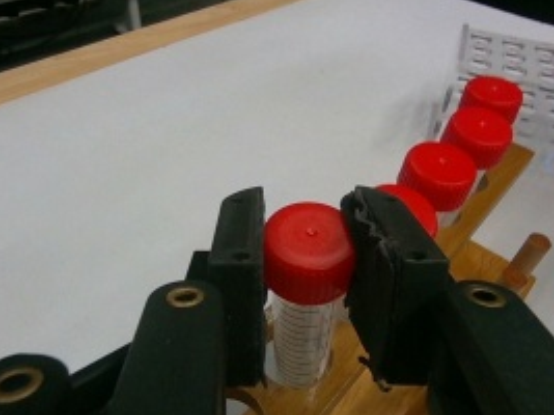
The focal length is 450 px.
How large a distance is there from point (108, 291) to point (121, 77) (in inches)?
9.93

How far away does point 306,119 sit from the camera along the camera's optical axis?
389 mm

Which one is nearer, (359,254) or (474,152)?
(359,254)

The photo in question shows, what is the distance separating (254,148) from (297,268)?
0.913ft

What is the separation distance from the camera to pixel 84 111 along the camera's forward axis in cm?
38.2

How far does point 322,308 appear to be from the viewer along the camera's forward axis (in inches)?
3.56

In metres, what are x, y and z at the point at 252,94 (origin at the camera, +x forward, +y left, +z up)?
(0.415, 0.023, 0.104)

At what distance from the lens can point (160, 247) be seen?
0.903 ft

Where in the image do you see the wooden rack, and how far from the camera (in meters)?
(486, 200), 0.196 meters

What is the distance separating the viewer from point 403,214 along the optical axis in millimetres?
87

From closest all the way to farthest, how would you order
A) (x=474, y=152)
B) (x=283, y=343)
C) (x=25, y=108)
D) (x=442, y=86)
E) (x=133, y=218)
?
1. (x=283, y=343)
2. (x=474, y=152)
3. (x=133, y=218)
4. (x=25, y=108)
5. (x=442, y=86)

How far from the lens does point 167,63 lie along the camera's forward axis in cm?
45.3

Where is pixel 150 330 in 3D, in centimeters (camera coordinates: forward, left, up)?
(6.2, 1.7, -1.7)

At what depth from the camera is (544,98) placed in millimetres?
314

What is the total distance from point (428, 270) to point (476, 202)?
0.447 feet

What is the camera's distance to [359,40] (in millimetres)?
516

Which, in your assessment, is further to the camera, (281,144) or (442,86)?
(442,86)

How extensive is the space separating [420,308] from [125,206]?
0.258m
